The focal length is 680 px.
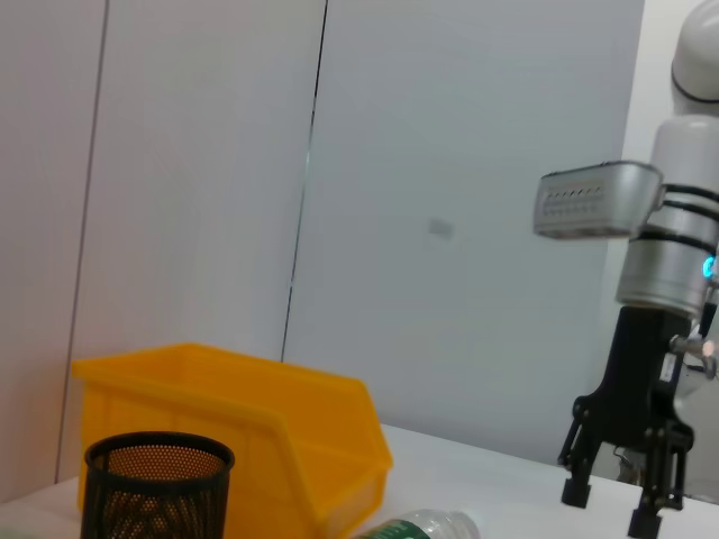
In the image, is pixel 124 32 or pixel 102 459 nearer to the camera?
pixel 102 459

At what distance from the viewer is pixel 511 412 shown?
0.86 m

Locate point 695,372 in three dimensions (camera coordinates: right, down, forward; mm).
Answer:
(904, 263, 1817)

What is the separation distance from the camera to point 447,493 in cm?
67.1

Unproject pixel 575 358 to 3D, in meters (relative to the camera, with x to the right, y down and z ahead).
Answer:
(0.274, 0.106, 0.843)

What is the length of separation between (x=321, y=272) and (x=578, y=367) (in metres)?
0.35

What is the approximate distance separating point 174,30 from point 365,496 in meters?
0.45

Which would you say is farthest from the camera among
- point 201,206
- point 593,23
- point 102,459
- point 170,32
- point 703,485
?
point 703,485

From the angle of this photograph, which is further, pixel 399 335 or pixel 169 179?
pixel 399 335

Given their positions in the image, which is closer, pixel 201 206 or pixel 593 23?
pixel 201 206

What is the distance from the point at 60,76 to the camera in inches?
20.50

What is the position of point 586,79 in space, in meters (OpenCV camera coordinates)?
(0.285, -0.235, 0.838)

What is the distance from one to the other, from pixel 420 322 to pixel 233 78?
0.39 meters

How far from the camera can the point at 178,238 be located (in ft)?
2.25

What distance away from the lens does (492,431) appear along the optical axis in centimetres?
86.7

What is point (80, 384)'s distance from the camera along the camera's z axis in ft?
1.95

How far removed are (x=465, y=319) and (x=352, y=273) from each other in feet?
0.54

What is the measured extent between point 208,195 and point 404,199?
284mm

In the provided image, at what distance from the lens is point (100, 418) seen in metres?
0.50

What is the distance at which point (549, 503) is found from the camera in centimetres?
67.8

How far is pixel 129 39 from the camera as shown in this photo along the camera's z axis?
58.7cm

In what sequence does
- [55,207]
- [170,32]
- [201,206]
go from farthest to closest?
1. [201,206]
2. [170,32]
3. [55,207]

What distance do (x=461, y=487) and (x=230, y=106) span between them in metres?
0.47
